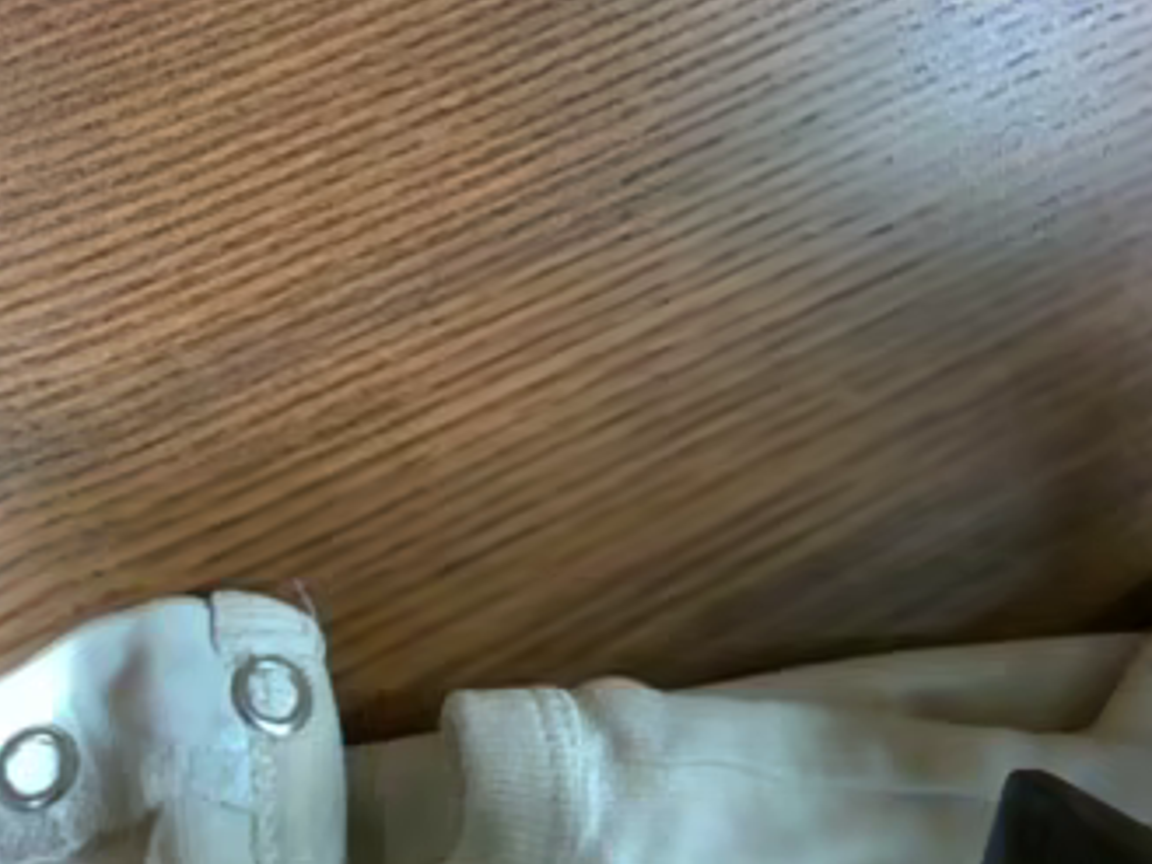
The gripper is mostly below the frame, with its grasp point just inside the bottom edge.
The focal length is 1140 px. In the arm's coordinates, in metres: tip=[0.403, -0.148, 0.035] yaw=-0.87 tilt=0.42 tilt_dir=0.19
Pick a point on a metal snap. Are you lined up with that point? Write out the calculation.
Metal snap: pixel (271, 687)
Where the gripper would land: (360, 666)
Offset right in the image ≈ -0.012 m
Offset up in the image ≈ 0.000 m
Image right, in the arm's axes = (cos(yaw), sin(yaw)) = (cos(-0.87), sin(-0.87)) = (0.645, -0.764)
Image up, in the arm's axes = (-sin(yaw), cos(yaw)) = (0.764, 0.645)
Move = offset right * image right + offset up * image up = -0.012 * (0.645, -0.764) + 0.000 * (0.764, 0.645) = (-0.008, 0.009) m
New position = tip + move = (0.403, -0.148) + (-0.008, 0.009) = (0.395, -0.139) m
Distance to move = sqrt((-0.008)^2 + 0.009^2) = 0.012 m
Lined up (within 0.02 m)? 0.012 < 0.02, so yes
